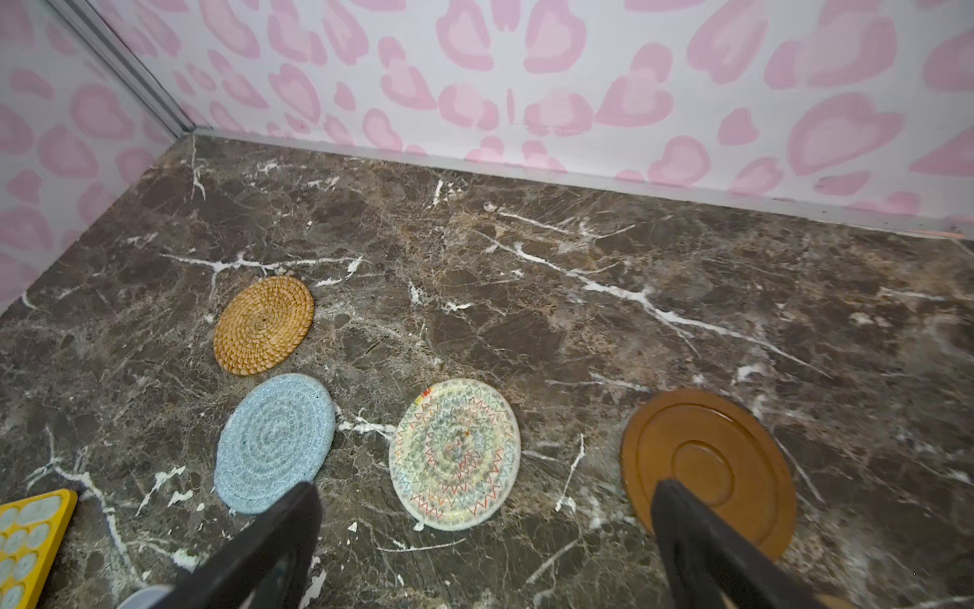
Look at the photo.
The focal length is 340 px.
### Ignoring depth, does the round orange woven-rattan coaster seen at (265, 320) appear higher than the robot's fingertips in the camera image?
Yes.

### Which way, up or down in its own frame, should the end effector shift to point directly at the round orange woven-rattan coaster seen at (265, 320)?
It's down.

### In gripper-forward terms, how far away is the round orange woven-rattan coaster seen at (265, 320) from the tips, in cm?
Close to 25.3 cm.

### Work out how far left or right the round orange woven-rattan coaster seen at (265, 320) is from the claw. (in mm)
Maybe 225 mm left.

